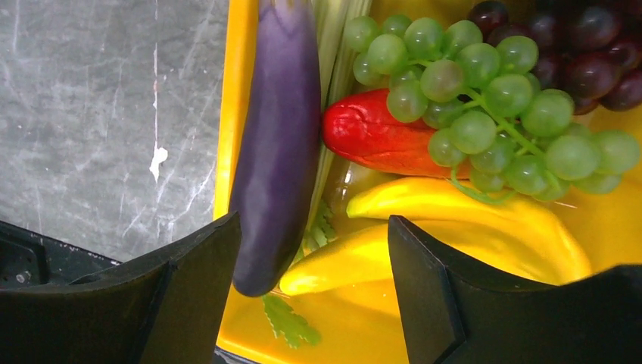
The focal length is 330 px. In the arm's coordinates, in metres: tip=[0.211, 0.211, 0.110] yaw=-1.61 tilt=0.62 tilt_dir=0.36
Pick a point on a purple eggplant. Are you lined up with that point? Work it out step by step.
Purple eggplant: at (272, 186)
Spot straight below the gripper: (355, 166)
Offset right in the picture ≈ -0.031 m
Offset up in the picture ≈ 0.006 m (measured in the arm's xy plane; from this camera angle, the point appears below the landing spot)
Picture right, in the arm's axes = (cos(yaw), sin(yaw)) = (cos(-1.61), sin(-1.61)) = (-0.039, -0.999)
Picture up, in the arm's axes = (-sin(yaw), cos(yaw)) = (0.999, -0.039)
Move = offset right * picture right + offset up * picture up = -0.031 * (-0.039, -0.999) + 0.006 * (0.999, -0.039) = (0.007, 0.031) m
Goal = tip + move = (0.211, 0.211) + (0.007, 0.031) = (0.218, 0.242) m
Distance to move = sqrt(0.007^2 + 0.031^2) = 0.032 m
Lined up (within 0.02 m)? 0.032 >= 0.02, so no
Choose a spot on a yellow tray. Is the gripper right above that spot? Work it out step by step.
Yellow tray: at (353, 314)
Spot straight below the gripper: (355, 166)
Offset right in the picture ≈ 0.001 m
Offset up in the picture ≈ -0.131 m
Picture right, in the arm's axes = (cos(yaw), sin(yaw)) = (cos(-1.61), sin(-1.61)) = (-0.039, -0.999)
Picture up, in the arm's axes = (-sin(yaw), cos(yaw)) = (0.999, -0.039)
Move = offset right * picture right + offset up * picture up = 0.001 * (-0.039, -0.999) + (-0.131) * (0.999, -0.039) = (-0.131, 0.004) m
Goal = tip + move = (0.211, 0.211) + (-0.131, 0.004) = (0.080, 0.215) m
Distance to move = sqrt((-0.131)^2 + 0.004^2) = 0.131 m
Lined up (within 0.02 m)? 0.131 >= 0.02, so no
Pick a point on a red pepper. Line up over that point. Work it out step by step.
Red pepper: at (378, 142)
Spot straight below the gripper: (355, 166)
Offset right in the picture ≈ 0.022 m
Offset up in the picture ≈ 0.029 m
Picture right, in the arm's axes = (cos(yaw), sin(yaw)) = (cos(-1.61), sin(-1.61)) = (-0.039, -0.999)
Picture up, in the arm's axes = (-sin(yaw), cos(yaw)) = (0.999, -0.039)
Move = offset right * picture right + offset up * picture up = 0.022 * (-0.039, -0.999) + 0.029 * (0.999, -0.039) = (0.028, -0.023) m
Goal = tip + move = (0.211, 0.211) + (0.028, -0.023) = (0.239, 0.188) m
Distance to move = sqrt(0.028^2 + (-0.023)^2) = 0.036 m
Already lined up (within 0.02 m)? 0.036 >= 0.02, so no
